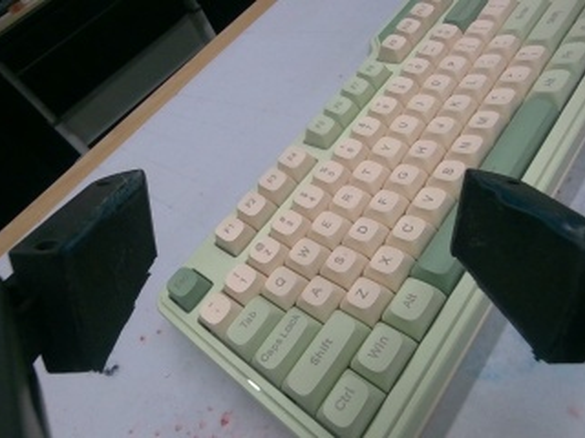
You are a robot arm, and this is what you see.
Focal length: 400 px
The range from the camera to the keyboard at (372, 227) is 190 mm.
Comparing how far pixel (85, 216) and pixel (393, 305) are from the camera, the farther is pixel (393, 305).
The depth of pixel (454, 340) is 155 mm.
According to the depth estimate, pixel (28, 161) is 1495 mm from the camera.
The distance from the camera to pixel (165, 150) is 380 mm.
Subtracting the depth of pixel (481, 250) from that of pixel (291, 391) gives 62 mm.
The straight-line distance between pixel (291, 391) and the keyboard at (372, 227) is 82 mm.
